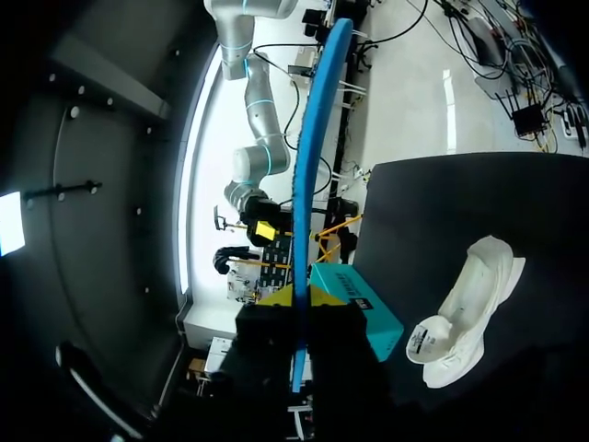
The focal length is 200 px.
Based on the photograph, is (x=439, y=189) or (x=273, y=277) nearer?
(x=439, y=189)

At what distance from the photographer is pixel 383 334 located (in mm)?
354

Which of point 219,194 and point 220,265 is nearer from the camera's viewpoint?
point 220,265

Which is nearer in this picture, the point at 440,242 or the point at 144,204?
the point at 440,242

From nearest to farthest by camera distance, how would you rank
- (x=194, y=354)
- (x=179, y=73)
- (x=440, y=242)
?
1. (x=440, y=242)
2. (x=179, y=73)
3. (x=194, y=354)

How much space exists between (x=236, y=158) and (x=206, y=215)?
9.524 feet

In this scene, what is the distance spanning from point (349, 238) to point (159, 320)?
3.764m

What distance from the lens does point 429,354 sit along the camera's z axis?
6.75 inches

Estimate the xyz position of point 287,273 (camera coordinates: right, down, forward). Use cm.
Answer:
(-21.1, 91.6, 289.7)

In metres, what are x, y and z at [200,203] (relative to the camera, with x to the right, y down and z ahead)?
(-1.725, -0.199, 2.989)

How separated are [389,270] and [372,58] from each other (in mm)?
3192

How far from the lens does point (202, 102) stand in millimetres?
2391

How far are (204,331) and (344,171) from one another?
12.376ft

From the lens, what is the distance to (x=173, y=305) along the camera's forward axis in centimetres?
282.7

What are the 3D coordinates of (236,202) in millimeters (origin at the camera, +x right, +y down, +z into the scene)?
(-182, -35, 519)

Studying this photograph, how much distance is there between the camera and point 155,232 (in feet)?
8.531

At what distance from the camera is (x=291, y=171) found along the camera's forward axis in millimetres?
3081

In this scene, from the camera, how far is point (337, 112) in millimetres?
3092

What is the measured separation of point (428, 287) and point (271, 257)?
8.828ft

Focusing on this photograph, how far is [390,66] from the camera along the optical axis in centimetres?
168.4

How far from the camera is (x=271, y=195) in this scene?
311.0cm

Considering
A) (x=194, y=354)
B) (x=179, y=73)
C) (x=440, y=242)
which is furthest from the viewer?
(x=194, y=354)

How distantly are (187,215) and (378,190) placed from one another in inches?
128.89
